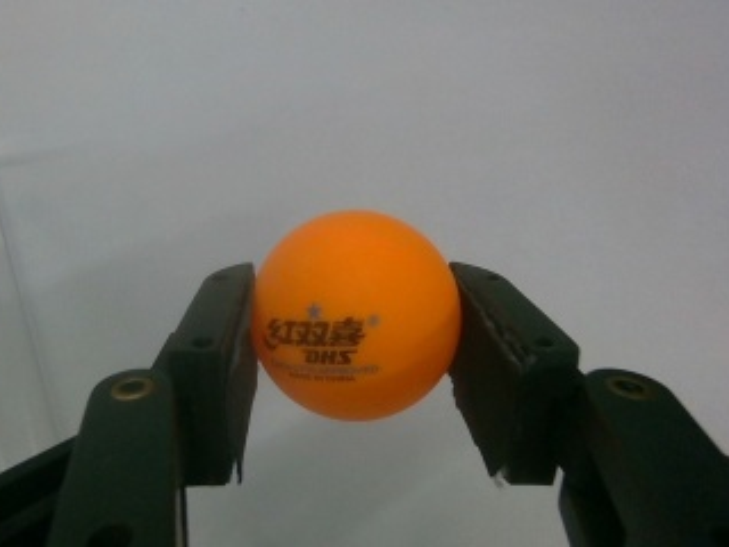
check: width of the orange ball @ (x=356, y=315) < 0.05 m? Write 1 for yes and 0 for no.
1
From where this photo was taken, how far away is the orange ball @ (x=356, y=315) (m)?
roughly 0.070 m
